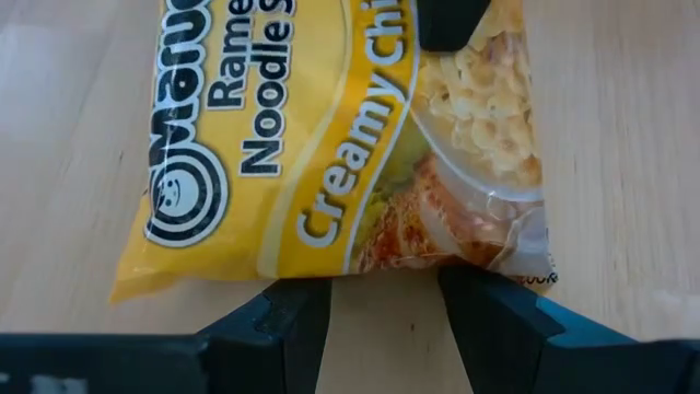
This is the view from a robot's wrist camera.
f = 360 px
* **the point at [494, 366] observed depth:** 74 millimeters
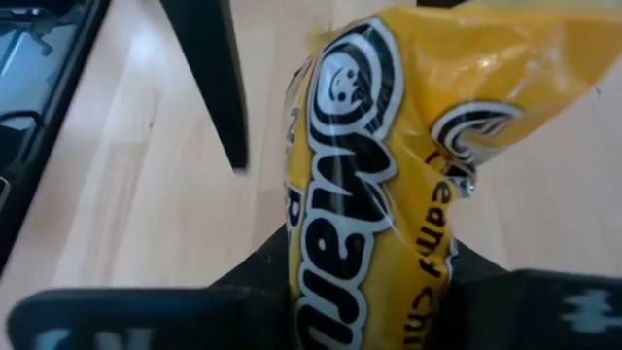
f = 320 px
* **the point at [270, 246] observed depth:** 79 millimeters
